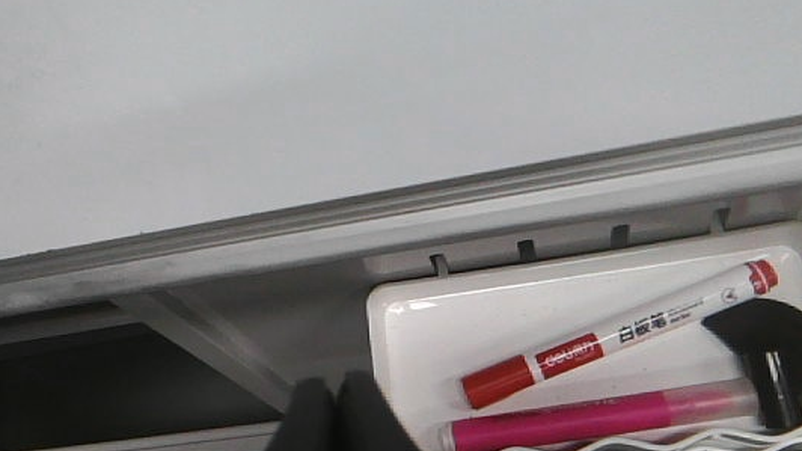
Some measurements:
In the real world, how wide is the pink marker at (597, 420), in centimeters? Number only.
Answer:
1.6
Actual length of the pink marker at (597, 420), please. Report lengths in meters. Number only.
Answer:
0.129
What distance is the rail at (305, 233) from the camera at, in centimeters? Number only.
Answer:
22.8
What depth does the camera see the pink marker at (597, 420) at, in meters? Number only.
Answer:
0.321
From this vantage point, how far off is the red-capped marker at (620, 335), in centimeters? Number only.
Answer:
33.3
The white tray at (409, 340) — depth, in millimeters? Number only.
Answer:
358
